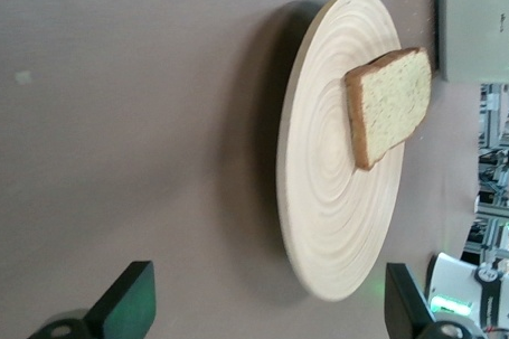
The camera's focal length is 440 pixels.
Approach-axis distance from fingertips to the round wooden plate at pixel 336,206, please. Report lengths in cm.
roughly 29.3 cm
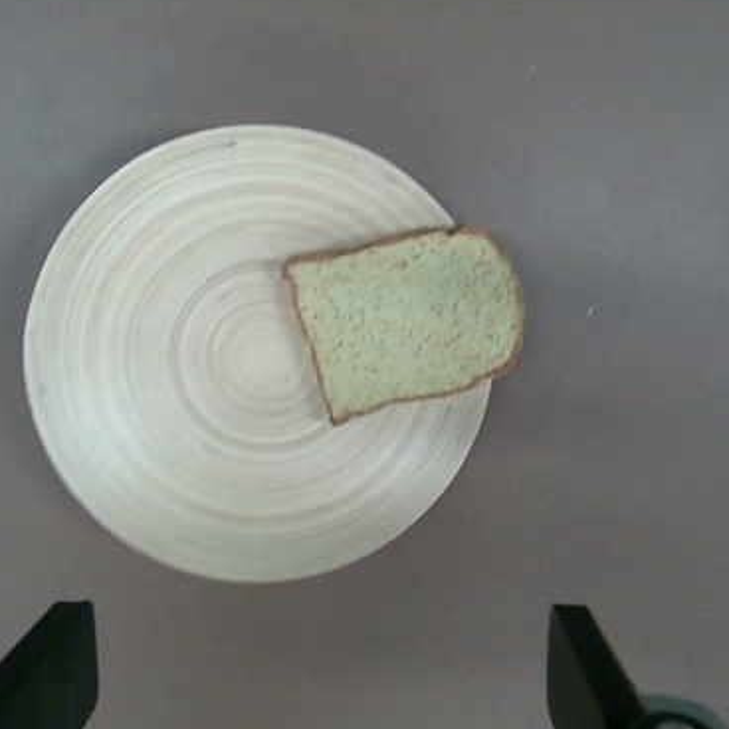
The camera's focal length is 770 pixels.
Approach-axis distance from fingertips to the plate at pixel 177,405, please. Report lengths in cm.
roughly 35.7 cm
